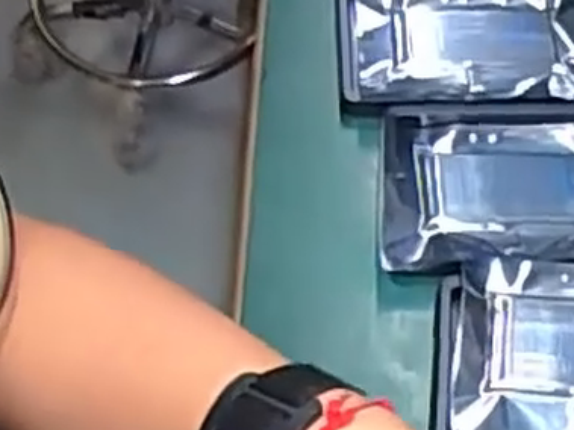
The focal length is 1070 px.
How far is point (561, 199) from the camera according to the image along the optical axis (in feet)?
1.698

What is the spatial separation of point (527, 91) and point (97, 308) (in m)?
0.262

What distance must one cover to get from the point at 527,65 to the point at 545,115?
0.104 ft

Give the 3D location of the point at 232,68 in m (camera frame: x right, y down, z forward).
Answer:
(-0.066, -0.181, 1.353)

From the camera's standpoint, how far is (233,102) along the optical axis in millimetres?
1400

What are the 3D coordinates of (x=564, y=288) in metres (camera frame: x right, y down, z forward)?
(0.129, 0.034, 0.483)

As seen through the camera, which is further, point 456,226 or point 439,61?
point 439,61

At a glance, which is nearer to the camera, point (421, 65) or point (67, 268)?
point (67, 268)

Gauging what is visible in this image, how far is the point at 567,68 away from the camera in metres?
0.552

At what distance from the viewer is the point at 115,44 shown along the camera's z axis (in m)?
1.530

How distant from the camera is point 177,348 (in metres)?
0.384

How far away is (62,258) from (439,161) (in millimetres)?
203

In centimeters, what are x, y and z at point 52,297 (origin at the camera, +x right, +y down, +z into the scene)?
(-8.5, 3.0, 39.8)

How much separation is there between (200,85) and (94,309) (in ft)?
3.346

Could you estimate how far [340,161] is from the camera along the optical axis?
1.835 feet

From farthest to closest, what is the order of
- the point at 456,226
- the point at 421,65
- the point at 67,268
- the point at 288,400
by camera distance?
the point at 421,65 > the point at 456,226 > the point at 67,268 > the point at 288,400

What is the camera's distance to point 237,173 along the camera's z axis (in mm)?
1445

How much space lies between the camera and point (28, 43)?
139.9 cm

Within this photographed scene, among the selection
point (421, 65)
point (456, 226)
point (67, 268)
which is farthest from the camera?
point (421, 65)

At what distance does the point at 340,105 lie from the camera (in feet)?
1.843

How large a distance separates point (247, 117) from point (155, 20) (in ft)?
0.536

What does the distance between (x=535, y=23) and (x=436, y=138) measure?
0.324 feet
